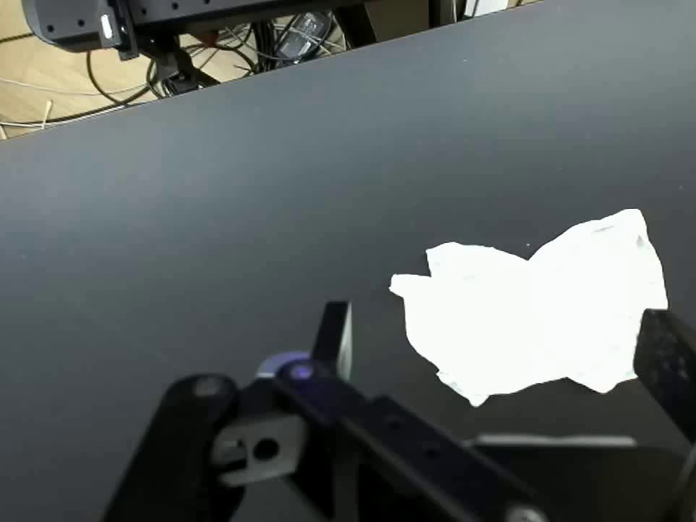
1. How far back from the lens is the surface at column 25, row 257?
The surface at column 25, row 257 sits about 562 mm away.
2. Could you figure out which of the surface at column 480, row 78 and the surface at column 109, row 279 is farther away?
The surface at column 109, row 279 is the more distant one.
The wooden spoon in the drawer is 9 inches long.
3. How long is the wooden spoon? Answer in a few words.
9 inches
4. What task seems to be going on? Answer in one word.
Folding
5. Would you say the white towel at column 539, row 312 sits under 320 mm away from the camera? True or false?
false
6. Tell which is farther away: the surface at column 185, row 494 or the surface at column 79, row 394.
The surface at column 79, row 394 is the more distant one.
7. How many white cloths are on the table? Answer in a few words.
One white cloth
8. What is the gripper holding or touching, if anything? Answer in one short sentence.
The gripper does not appear to be holding anything.
